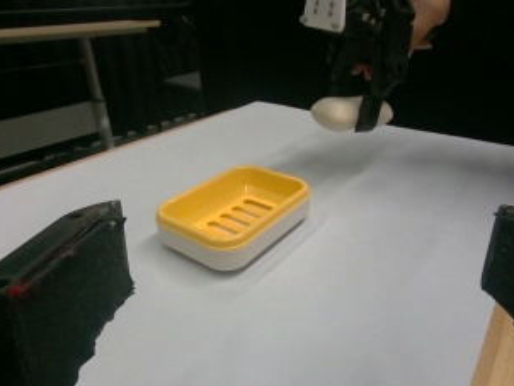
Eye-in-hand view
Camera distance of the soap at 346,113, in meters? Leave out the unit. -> 0.381
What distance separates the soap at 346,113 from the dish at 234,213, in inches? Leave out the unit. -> 6.1
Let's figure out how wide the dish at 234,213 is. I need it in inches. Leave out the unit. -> 5.3
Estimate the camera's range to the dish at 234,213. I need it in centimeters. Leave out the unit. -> 36.1
